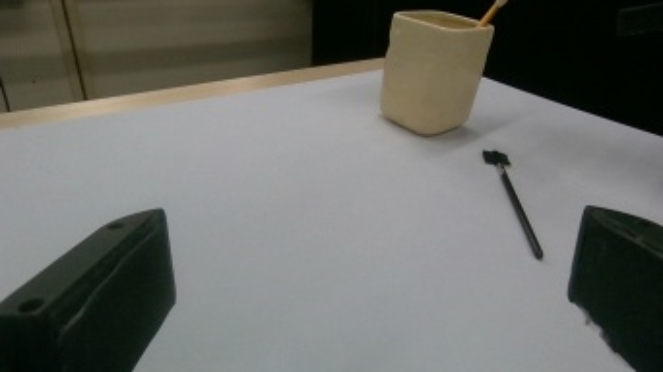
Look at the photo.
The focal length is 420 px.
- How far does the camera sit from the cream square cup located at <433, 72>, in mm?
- The camera sees the cream square cup located at <433, 72> at a depth of 400 mm.
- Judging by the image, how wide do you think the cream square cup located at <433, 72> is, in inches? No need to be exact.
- The physical width of the cream square cup located at <433, 72> comes out to 4 in.
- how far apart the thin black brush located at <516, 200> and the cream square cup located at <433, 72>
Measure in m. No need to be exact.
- Between the thin black brush located at <516, 200> and the cream square cup located at <433, 72>, the distance is 0.14 m.
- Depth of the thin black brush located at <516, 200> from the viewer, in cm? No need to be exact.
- The camera is separated from the thin black brush located at <516, 200> by 34 cm.
